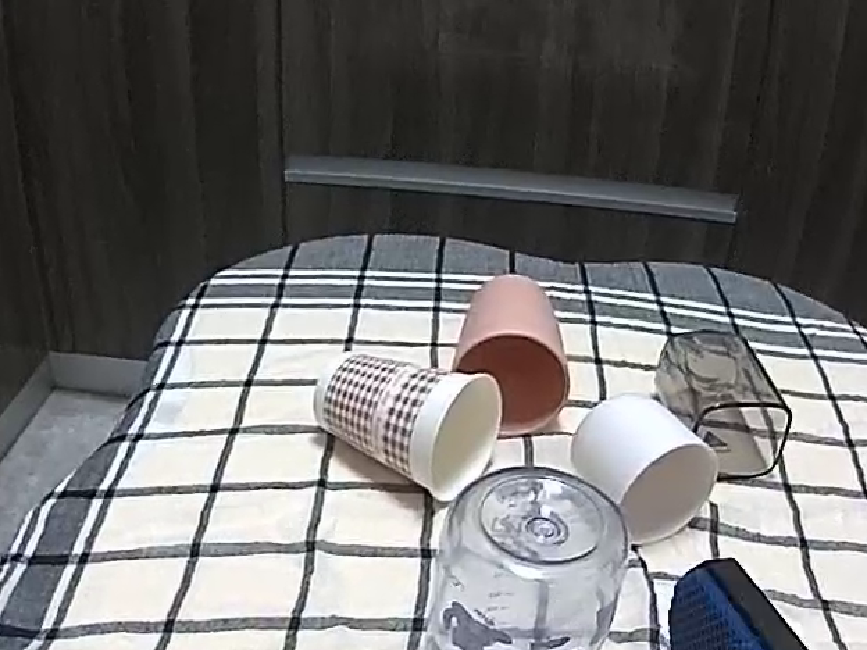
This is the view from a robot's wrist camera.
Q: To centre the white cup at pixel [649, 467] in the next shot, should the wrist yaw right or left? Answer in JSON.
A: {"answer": "right"}
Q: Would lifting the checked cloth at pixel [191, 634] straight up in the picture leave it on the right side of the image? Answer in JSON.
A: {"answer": "no"}
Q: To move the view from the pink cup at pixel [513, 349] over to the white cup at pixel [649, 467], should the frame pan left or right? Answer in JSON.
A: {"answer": "right"}
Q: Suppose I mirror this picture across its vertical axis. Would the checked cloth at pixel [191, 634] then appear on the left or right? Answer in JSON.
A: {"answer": "right"}
